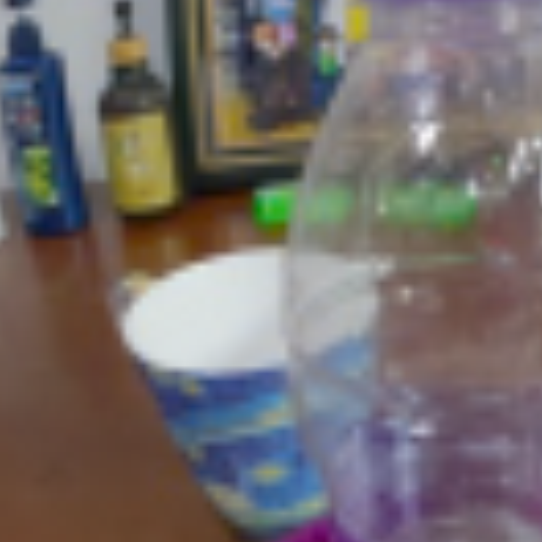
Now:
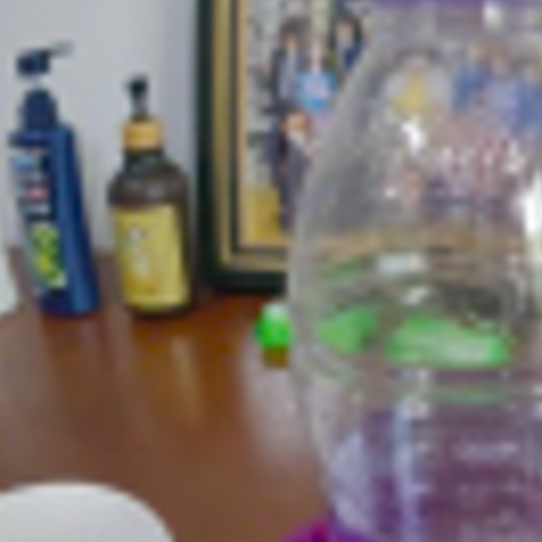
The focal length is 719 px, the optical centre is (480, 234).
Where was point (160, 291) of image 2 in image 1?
[153, 193]
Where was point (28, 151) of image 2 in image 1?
[19, 77]
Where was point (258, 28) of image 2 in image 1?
out of view
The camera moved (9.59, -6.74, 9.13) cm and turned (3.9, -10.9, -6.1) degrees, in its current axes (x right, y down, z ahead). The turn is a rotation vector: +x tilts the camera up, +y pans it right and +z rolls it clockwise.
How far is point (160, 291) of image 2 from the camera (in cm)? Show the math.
Same point in image 1: (153, 193)
Lens distortion: too large to triangulate
Estimated depth ~ 56.4 cm
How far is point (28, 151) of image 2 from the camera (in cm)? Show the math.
Same point in image 1: (19, 77)
Lens distortion: too large to triangulate
Estimated depth ~ 52.3 cm
